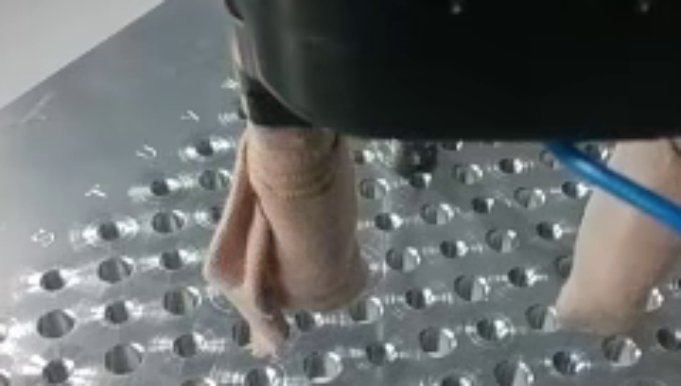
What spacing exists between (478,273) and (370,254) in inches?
1.14

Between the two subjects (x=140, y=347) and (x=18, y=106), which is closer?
(x=140, y=347)

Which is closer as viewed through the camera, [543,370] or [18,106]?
[543,370]

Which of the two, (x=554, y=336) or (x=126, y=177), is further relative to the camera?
(x=126, y=177)

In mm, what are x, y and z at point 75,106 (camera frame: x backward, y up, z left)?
(-274, 26, 80)

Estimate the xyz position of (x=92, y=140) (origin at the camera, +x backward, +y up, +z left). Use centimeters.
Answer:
(-26.2, 1.5, 7.2)

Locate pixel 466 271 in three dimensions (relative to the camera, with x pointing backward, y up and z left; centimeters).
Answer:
(-22.3, -2.0, -3.3)

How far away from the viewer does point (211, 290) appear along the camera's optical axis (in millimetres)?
219

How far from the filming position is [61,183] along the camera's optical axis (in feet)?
0.81

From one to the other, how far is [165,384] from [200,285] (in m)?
0.03

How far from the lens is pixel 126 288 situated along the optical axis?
0.722 feet

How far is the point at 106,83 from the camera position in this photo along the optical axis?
28.2 centimetres

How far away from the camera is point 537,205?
0.792 feet

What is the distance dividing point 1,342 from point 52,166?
62 mm

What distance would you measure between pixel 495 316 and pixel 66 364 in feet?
0.33

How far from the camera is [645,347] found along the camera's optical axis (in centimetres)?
20.4

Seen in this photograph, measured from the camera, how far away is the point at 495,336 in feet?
0.68

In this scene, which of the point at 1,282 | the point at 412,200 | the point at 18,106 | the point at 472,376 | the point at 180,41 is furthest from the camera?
the point at 180,41

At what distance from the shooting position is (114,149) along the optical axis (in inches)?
10.19

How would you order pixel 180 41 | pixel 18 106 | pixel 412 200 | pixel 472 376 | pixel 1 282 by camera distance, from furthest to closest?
pixel 180 41, pixel 18 106, pixel 412 200, pixel 1 282, pixel 472 376

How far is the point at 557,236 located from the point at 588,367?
1.79 inches

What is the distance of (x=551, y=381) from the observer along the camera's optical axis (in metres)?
0.20
